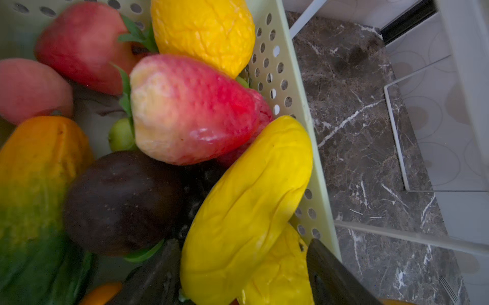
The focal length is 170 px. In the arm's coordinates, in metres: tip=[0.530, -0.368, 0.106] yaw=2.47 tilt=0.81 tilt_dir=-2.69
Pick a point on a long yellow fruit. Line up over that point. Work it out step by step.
Long yellow fruit: at (250, 204)
Spot straight below the gripper: (240, 251)
Gap right in the image: about 0.002 m
Gap up in the image: about 0.023 m
Image right, in the arm's axes = (cos(yaw), sin(yaw)) = (cos(2.47), sin(2.47)) = (-0.783, 0.622)
Image up, in the arm's axes = (-sin(yaw), cos(yaw)) = (-0.622, -0.783)
Move = gap right * image right + gap up * image up = 0.002 * (-0.783, 0.622) + 0.023 * (-0.622, -0.783) = (-0.016, -0.017) m
New position = tip + move = (0.530, -0.368) + (-0.016, -0.017) = (0.514, -0.385) m
Length of the move = sqrt((-0.016)^2 + (-0.017)^2) = 0.023 m
Already lined up (within 0.02 m)? 0.023 >= 0.02, so no
